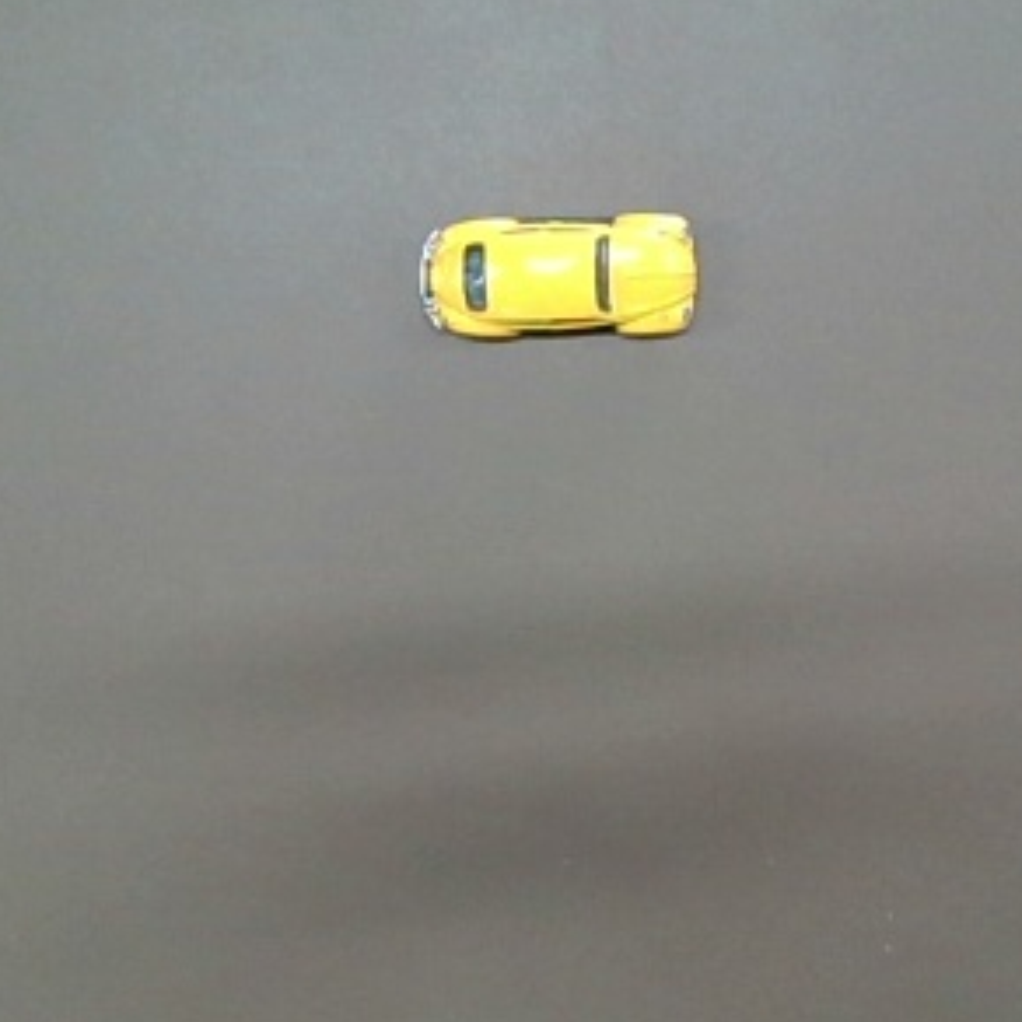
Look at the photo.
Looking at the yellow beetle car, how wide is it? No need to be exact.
4 centimeters

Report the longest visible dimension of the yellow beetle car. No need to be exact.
11 centimeters

